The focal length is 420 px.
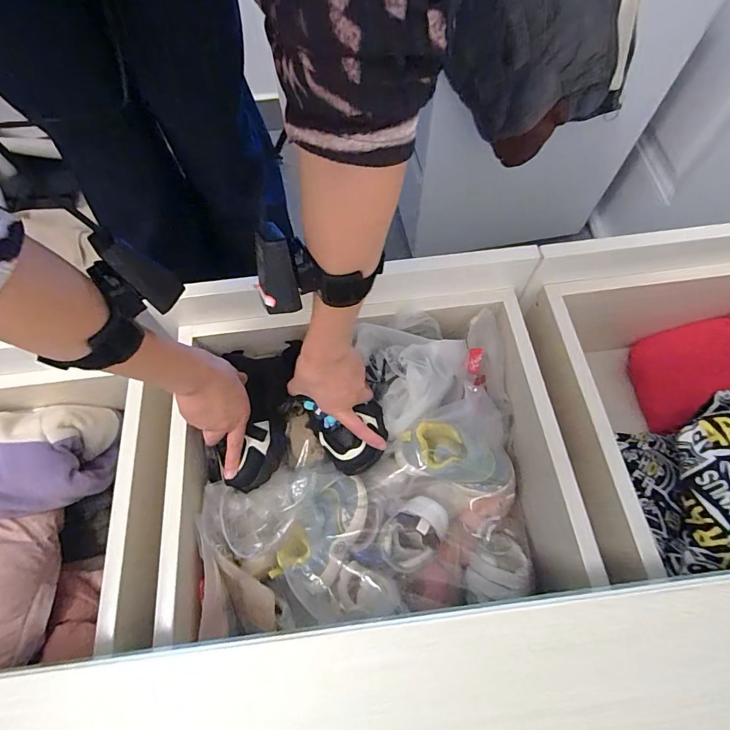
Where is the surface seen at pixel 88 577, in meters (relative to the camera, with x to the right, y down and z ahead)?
(-0.374, 0.287, 0.565)

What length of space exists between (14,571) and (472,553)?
0.547m

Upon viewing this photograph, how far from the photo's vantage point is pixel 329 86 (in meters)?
0.207

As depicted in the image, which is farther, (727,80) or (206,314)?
(727,80)

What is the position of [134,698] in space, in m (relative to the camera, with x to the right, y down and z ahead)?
(-0.287, 0.416, 0.521)

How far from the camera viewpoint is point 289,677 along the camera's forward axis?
57.3 cm

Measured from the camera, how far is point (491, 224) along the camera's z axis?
2.551ft

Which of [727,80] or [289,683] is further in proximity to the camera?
[727,80]

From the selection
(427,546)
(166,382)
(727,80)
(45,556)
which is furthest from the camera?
(727,80)

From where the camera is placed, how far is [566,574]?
462mm

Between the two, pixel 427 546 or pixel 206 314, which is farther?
pixel 206 314

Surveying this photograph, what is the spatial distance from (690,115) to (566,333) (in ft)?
1.771

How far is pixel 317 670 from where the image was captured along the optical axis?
581mm

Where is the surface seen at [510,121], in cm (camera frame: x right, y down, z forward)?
(19.6, -32.7, 56.2)

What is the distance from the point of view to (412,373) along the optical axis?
19.67 inches

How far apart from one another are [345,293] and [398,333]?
199mm

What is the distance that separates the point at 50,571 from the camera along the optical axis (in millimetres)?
529

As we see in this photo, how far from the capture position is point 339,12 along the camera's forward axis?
171mm

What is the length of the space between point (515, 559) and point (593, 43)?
2.085 ft

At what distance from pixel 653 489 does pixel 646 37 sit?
26.57 inches

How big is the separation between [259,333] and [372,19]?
43.6 cm

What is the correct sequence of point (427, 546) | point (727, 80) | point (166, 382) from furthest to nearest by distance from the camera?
point (727, 80), point (427, 546), point (166, 382)

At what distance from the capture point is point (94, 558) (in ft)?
1.973
